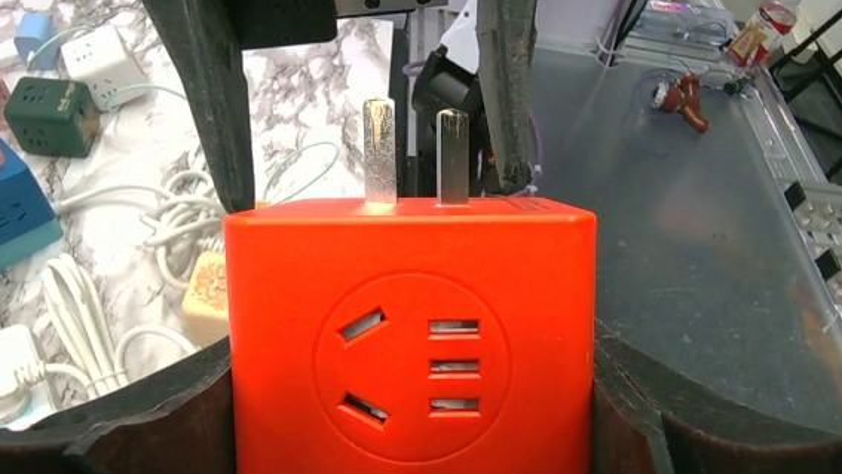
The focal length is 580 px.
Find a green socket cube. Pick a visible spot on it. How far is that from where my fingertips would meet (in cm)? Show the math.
Where the fingertips would meet: pixel (430, 314), depth ≈ 14.9 cm
Green socket cube: pixel (54, 121), depth ≈ 53.6 cm
Ahead = object depth - fingertip depth = 53.6 - 14.9 = 38.7 cm
Right of the fingertips ≈ -36.8 cm
Down from the fingertips ≈ -13.0 cm
Straight-line distance = √(ahead² + right² + down²) = √(38.7² + (-36.8)² + (-13.0)²) = 55.0 cm
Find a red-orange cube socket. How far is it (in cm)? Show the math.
Pixel: (413, 336)
Edges: (233, 382), (591, 379)
Size in pixels = √((591 - 233)² + (382 - 379)²) = 358 px
Real size ≈ 5.7 cm
Depth = focal length × real size / size in pixels = 580 × 5.7 / 358 = 9.2 cm
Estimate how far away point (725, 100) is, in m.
0.880
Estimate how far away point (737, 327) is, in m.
0.625
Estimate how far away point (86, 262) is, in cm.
51.5
